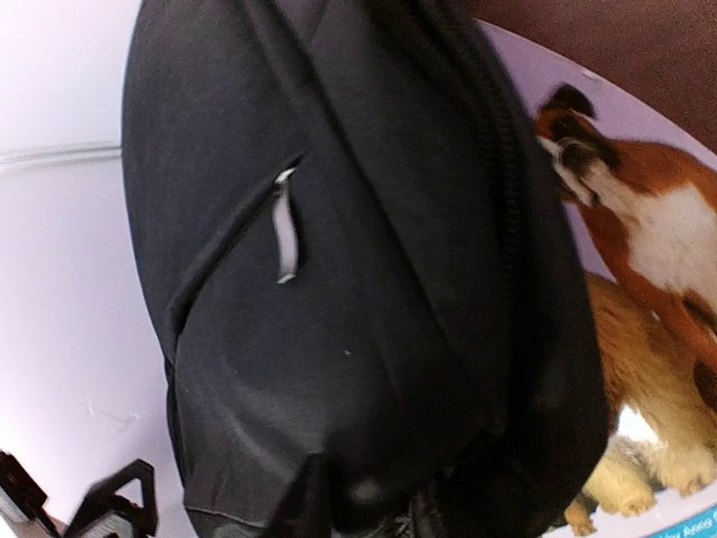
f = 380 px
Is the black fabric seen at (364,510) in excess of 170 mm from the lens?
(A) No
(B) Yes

A

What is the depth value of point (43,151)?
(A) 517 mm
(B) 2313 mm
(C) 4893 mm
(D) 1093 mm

A

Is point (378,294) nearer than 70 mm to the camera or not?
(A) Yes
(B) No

B

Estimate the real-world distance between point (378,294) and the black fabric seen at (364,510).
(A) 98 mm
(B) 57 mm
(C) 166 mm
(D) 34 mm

B

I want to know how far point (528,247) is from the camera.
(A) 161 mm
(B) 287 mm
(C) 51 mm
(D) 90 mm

D

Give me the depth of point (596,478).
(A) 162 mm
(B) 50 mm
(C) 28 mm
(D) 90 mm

D

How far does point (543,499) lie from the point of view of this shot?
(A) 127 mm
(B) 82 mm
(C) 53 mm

B

